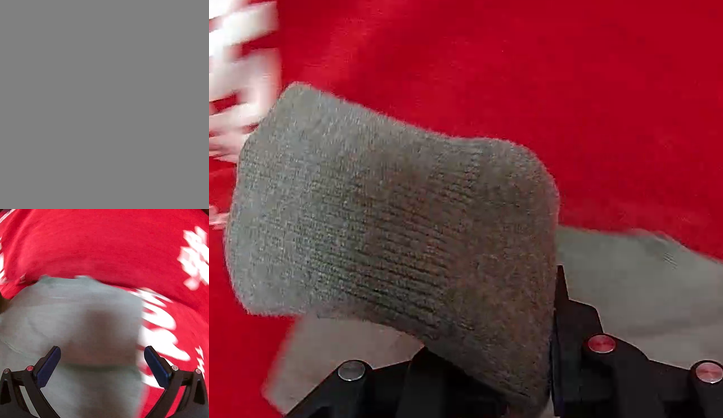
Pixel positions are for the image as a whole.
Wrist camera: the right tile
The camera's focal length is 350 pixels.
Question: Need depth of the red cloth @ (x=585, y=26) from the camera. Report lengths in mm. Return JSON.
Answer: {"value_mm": 200}

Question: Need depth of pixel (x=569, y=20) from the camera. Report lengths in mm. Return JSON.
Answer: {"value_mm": 201}

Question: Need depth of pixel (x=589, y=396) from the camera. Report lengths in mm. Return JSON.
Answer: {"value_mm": 63}

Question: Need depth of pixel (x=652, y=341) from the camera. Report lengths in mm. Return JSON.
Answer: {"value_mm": 244}

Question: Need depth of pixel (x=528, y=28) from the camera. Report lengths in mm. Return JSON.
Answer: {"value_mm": 214}

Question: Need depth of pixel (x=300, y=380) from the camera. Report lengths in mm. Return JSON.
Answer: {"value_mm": 255}

